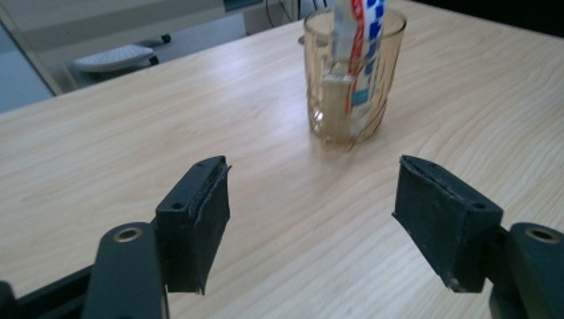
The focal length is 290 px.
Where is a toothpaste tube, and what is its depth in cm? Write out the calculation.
Location: (363, 28)
Opposite edges: (334, 55), (375, 57)
Size in pixels = √((375 - 334)² + (57 - 55)²) = 41 px
Actual size ≈ 2.9 cm
Depth = focal length · actual size / size in pixels = 290 · 2.9 / 41 = 20.5 cm
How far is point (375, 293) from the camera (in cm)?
17.3
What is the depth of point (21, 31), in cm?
104.5
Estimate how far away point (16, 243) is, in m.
0.215
